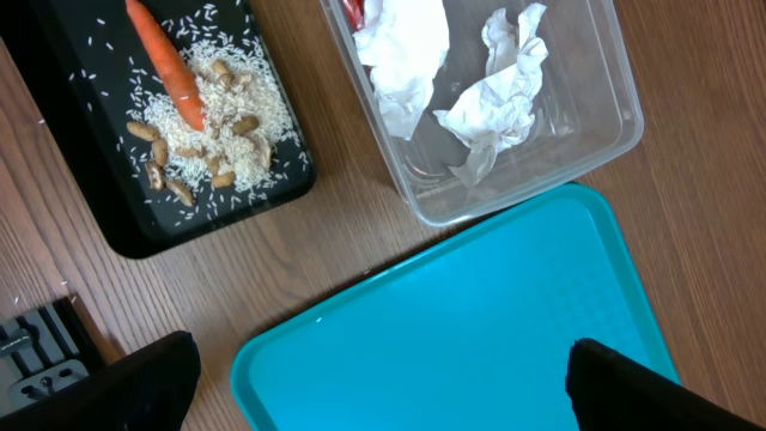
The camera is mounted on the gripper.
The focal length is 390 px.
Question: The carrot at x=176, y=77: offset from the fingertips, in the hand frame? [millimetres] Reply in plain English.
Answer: Shift 173 mm left, 36 mm up and 267 mm forward.

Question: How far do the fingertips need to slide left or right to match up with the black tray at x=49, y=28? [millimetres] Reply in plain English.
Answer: 286 mm left, roughly.

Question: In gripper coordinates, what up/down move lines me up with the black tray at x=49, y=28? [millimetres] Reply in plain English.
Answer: The up/down offset of the black tray at x=49, y=28 from the tool axis, in gripper coordinates, is 72 mm up.

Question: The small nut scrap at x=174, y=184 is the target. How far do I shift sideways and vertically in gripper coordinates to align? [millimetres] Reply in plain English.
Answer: The alignment correction needed for the small nut scrap at x=174, y=184 in the gripper's own frame is 191 mm left and 55 mm down.

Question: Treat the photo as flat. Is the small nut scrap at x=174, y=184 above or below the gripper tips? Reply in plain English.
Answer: In the photo, the small nut scrap at x=174, y=184 is above the gripper tips.

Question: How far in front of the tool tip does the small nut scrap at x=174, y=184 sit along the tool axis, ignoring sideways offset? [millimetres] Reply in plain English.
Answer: Estimated 255 mm.

